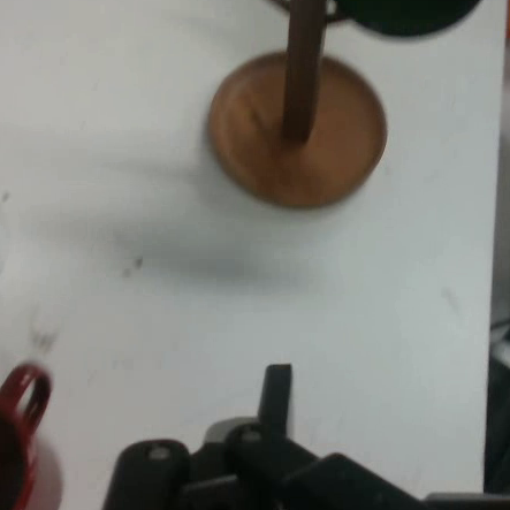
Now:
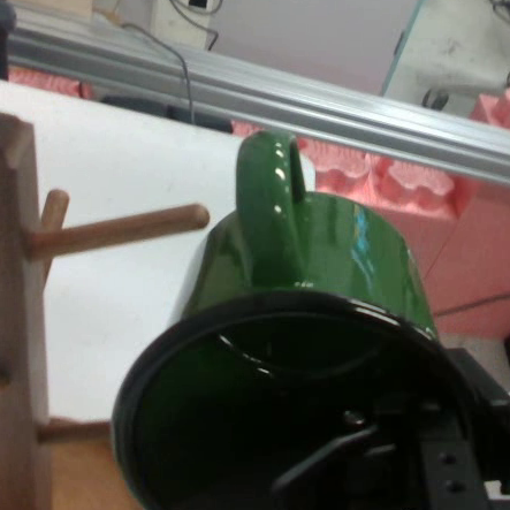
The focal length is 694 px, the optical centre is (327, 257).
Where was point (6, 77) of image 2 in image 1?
out of view
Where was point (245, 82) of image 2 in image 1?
out of view
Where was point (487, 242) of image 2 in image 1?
out of view
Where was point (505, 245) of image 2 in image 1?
out of view
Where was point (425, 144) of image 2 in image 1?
out of view
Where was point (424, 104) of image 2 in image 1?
out of view
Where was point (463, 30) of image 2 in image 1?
out of view
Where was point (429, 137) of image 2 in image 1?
out of view
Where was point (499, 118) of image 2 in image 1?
out of view
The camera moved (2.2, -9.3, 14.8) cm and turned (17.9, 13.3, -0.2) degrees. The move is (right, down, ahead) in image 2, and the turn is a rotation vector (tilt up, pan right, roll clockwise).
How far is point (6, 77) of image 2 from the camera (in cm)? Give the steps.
In image 1: out of view, so can't triangulate
Depth by eye ≈ 83.9 cm
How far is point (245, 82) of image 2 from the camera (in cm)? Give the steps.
In image 1: out of view, so can't triangulate
Depth by eye ≈ 97.4 cm
